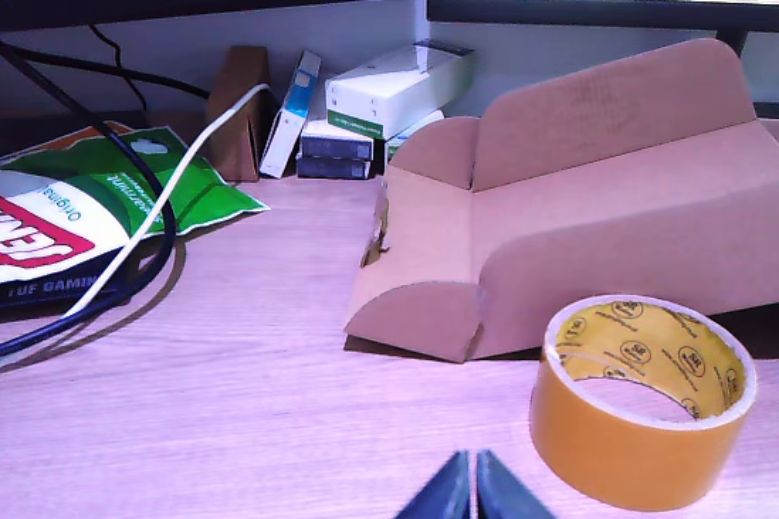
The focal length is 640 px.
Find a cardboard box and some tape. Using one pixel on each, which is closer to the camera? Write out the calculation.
Cardboard box: at (512, 194), depth: about 46.2 cm
Tape: at (632, 461), depth: about 24.0 cm
Comparison: 24.0 < 46.2
Closer to the camera: tape
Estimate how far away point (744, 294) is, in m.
0.295
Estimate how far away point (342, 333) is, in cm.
34.0
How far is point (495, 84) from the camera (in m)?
0.601
